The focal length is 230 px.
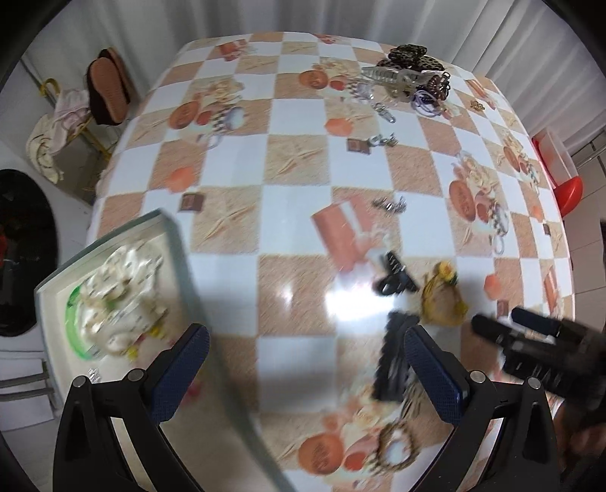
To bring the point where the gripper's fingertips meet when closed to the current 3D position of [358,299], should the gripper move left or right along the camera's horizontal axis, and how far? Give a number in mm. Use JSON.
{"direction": "right", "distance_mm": 44}

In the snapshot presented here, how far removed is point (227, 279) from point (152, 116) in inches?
9.93

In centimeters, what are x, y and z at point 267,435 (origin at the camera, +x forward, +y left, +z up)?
(15.4, 3.2, -15.0)

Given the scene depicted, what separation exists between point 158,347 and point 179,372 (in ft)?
0.38

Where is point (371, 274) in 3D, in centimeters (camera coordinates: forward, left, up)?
(19.3, -5.6, -1.4)

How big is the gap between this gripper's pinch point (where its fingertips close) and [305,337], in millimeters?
54

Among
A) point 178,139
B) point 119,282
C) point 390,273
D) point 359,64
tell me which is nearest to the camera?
point 119,282

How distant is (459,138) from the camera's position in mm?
247

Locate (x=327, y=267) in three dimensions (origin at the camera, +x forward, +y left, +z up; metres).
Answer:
(0.192, -0.018, -0.007)

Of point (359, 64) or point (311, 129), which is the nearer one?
point (311, 129)

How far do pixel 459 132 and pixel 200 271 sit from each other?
37.4cm

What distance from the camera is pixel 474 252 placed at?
205mm

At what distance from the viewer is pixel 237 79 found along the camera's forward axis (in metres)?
0.24

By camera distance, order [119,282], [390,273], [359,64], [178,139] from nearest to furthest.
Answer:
[119,282], [390,273], [178,139], [359,64]

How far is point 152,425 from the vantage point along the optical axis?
0.04 metres

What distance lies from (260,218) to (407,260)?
0.447 ft

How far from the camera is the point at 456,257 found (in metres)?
0.20

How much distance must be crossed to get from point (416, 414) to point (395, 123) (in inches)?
12.64

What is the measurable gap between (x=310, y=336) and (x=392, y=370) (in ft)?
0.25

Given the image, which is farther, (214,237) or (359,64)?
(359,64)

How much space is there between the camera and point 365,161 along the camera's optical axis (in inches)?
8.64

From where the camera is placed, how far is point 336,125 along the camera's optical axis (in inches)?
9.04

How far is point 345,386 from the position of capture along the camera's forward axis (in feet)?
0.56

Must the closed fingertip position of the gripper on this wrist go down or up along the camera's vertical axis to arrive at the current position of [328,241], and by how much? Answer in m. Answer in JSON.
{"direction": "up", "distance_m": 0.049}

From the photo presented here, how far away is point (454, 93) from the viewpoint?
0.28 meters

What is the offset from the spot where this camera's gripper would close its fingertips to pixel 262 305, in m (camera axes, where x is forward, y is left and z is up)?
(0.050, 0.034, -0.002)

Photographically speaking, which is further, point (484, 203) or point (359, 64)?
point (359, 64)
